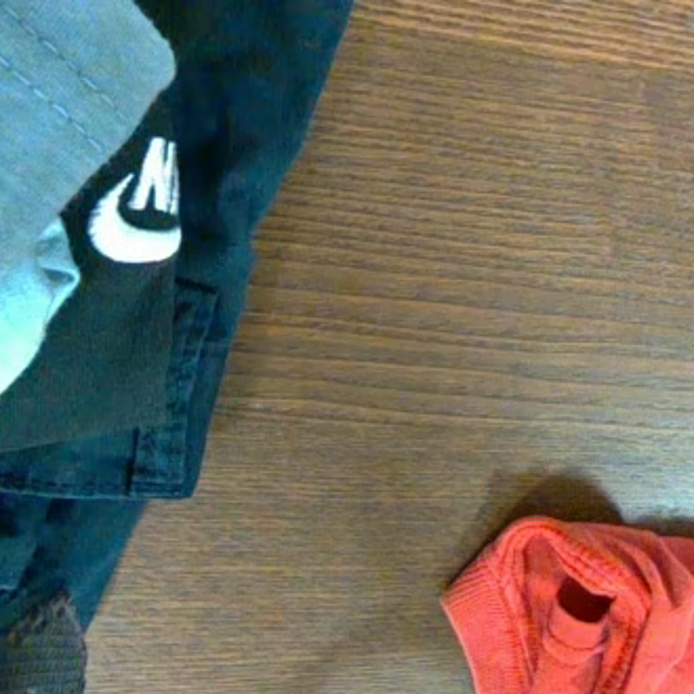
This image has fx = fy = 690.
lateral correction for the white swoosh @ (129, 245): left
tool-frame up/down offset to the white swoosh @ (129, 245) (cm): up: 3.8
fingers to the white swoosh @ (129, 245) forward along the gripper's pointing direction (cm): 5.7
